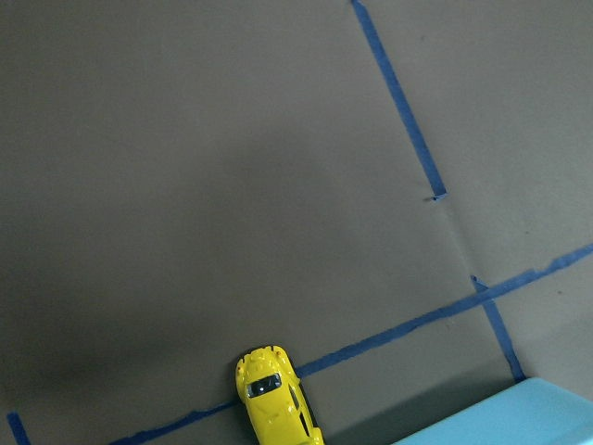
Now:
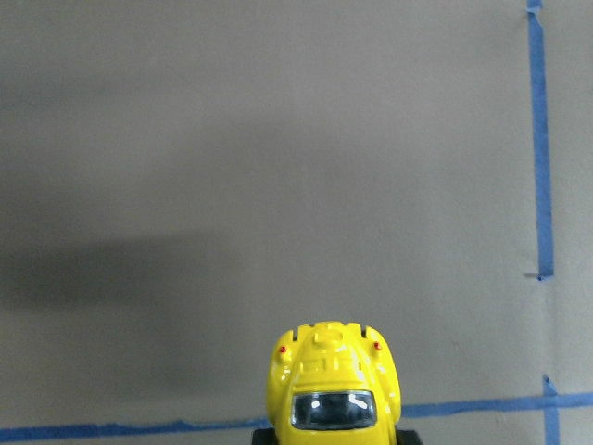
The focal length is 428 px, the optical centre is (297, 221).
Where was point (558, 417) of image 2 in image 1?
[496, 306]
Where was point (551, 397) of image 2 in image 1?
[484, 291]
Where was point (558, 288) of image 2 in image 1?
[454, 202]
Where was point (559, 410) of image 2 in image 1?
[494, 300]
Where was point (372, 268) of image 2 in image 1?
[302, 237]
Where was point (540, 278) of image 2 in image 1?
[436, 198]
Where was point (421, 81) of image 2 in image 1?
[286, 79]
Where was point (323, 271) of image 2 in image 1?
[264, 253]
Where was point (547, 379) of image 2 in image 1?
[474, 278]
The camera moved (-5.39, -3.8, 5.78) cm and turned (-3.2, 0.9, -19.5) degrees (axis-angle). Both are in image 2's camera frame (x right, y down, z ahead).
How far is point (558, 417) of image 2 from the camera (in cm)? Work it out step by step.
Match in image 1: (496, 306)
Lens distortion: small
Without the rotation = (496, 306) rotated by (3.2, -0.9, 19.5) degrees = (451, 340)
Disparity in x = 451 - 558 = -107 px
Pixels from centre = 451 - 297 = 154 px
Depth = (focal length * move right - pixels from centre * move ahead) / disparity = (428 * (-5.39) - 154 * 5.78) / (-107) = (-2306.92 - 890.12) / (-107) = -3197.04 / (-107) = 29.9 cm
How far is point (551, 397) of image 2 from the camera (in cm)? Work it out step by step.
Match in image 1: (484, 291)
Lens distortion: small
Without the rotation = (484, 291) rotated by (3.2, -0.9, 19.5) degrees = (445, 323)
Disparity in x = 445 - 551 = -106 px
Pixels from centre = 445 - 297 = 148 px
Depth = (focal length * move right - pixels from centre * move ahead) / disparity = (428 * (-5.39) - 148 * 5.78) / (-106) = (-2306.92 - 855.44) / (-106) = -3162.36 / (-106) = 29.8 cm
